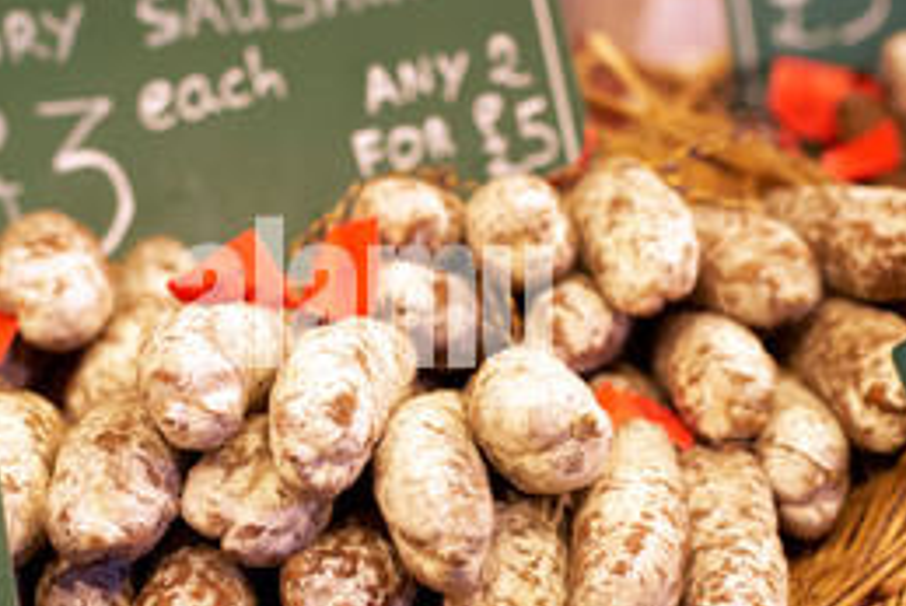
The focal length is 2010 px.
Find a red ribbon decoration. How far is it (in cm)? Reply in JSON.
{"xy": [271, 281], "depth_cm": 90.5}
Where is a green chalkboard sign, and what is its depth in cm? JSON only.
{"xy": [225, 43], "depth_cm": 107.3}
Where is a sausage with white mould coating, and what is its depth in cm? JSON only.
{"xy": [729, 593], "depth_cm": 80.9}
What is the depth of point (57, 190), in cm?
106.2
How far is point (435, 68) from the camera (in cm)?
106.6
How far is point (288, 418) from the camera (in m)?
0.792
